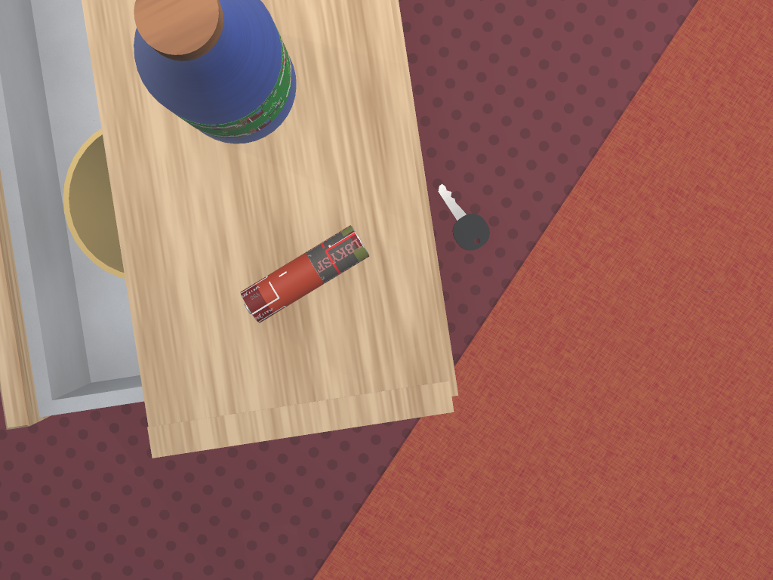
[request] From where the camera is, is the bottle located at (216,65) the more distant one compared to the key located at (466,224)? Answer yes or no.
[reply] no
[request] Camera-to-battery located at (304,274) range? Give it in cm. A rough figure will do. Just the number.
[reply] 76
[request] how far away is the surface at (522,469) from the camera in this shot
Give it in cm. A rough figure will do. Just the number.
[reply] 192
[request] How far is the surface at (457,227) from me, looking through this camera? Give it in cm. A rough figure will do. Just the number.
[reply] 110
[request] Camera distance of the surface at (526,267)? Give it in cm. A rough figure will do. Just the number.
[reply] 191
[request] how much further back is the surface at (521,90) compared to the surface at (361,143)
Give it in cm. A rough figure will do. Just the number.
[reply] 33
[request] How far into the scene is the surface at (475,260), counting from the camera? Give it in cm. A rough figure will do. Just the number.
[reply] 111
